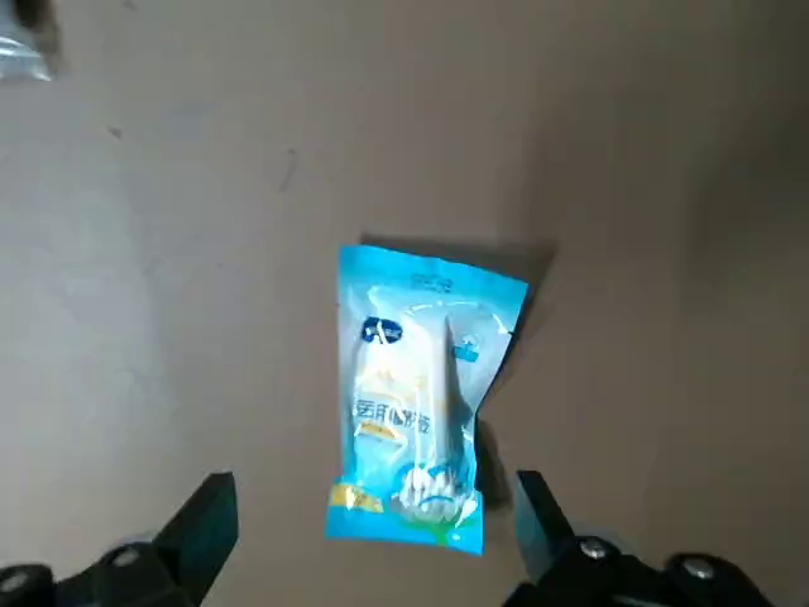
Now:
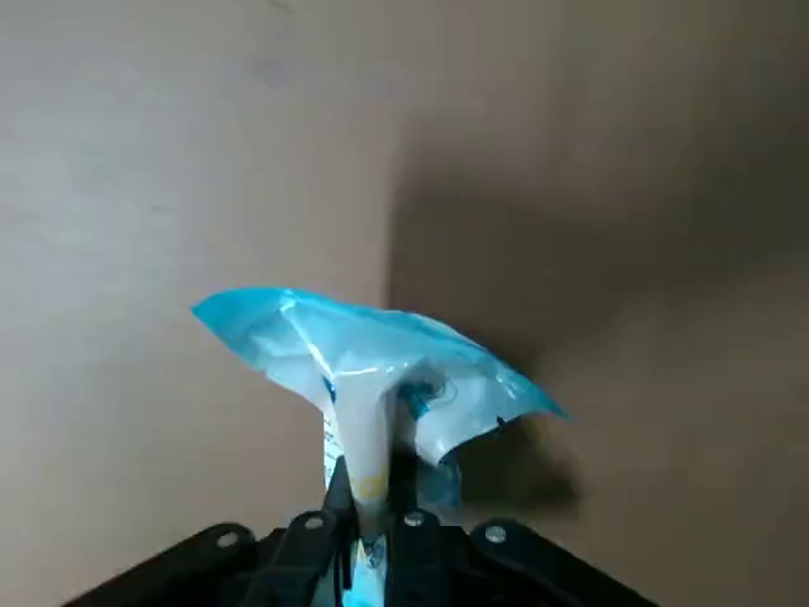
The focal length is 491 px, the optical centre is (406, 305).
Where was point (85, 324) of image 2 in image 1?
[135, 343]
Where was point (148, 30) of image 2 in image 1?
[190, 154]
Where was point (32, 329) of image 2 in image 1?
[98, 348]
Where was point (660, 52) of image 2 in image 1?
[489, 151]
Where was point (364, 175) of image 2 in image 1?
[320, 232]
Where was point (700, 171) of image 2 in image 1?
[530, 219]
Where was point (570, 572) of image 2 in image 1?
on the gripper
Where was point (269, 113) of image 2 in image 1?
[261, 197]
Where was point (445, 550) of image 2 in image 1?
on the gripper
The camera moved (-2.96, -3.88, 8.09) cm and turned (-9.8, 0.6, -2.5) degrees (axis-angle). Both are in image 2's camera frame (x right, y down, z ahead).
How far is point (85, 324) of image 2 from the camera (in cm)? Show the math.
In image 1: (135, 343)
Lens distortion: small
With the camera's turn undone = (135, 343) rotated by (9.8, -0.6, 2.5) degrees = (128, 247)
Parallax in y = 247 − 324 = -77 px
Pixels from centre = 247 − 305 = -58 px
Depth = (focal length × move down − pixels from centre × move ahead) ÷ parallax = (491 × (-3.88) − (-58) × 8.09) ÷ (-77) = (-1905.08 − (-469.22)) ÷ (-77) = -1435.86 ÷ (-77) = 18.6 cm
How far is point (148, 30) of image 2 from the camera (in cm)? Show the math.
In image 1: (190, 154)
Lens distortion: small
With the camera's turn undone = (190, 154) rotated by (9.8, -0.6, 2.5) degrees = (177, 44)
Parallax in x = 177 − 148 = 29 px
Pixels from centre = 177 − 406 = -229 px
Depth = (focal length × move right − pixels from centre × move ahead) ÷ parallax = (491 × (-2.96) − (-229) × 8.09) ÷ 29 = (-1453.36 − (-1852.61)) ÷ 29 = 399.25 ÷ 29 = 13.8 cm
